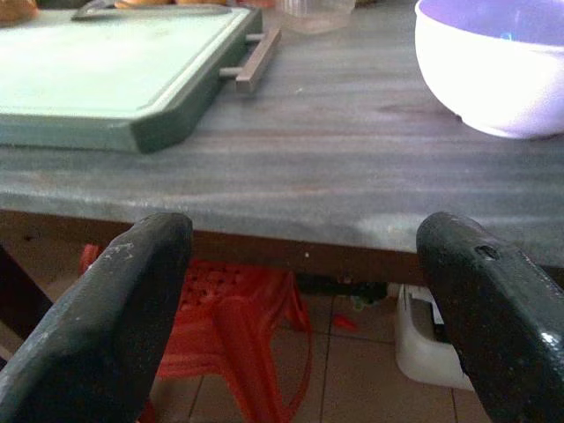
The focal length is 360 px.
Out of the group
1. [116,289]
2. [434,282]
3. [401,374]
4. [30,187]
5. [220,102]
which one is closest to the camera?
[116,289]

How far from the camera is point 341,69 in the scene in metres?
0.318

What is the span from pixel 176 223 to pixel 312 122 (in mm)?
174

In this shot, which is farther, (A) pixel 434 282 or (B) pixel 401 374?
(B) pixel 401 374

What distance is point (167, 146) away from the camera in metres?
0.230

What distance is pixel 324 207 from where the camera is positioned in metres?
0.181

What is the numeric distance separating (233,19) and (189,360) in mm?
418

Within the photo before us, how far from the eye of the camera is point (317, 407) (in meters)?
0.789

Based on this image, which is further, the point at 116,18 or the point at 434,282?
the point at 116,18

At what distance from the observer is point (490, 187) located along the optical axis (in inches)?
7.34

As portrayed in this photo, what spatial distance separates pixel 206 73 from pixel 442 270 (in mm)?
238

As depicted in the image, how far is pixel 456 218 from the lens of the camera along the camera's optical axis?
0.095 m

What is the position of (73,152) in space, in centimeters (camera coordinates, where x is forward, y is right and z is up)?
(23.0, -13.6, 3.7)

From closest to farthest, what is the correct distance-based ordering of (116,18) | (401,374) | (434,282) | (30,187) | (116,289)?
(116,289), (434,282), (30,187), (116,18), (401,374)

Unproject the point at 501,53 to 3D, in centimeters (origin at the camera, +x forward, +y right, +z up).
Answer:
(16.2, 9.9, 7.1)

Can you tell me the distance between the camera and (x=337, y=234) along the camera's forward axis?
0.584 ft

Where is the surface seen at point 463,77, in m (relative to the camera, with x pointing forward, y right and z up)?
(0.180, 0.091, 0.067)

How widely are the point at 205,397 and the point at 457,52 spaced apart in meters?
0.842

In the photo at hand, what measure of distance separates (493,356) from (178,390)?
87.9 centimetres

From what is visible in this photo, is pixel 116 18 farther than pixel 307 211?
Yes

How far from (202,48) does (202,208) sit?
0.193 m

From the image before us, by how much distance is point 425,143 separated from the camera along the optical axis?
8.67 inches

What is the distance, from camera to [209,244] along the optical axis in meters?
0.201
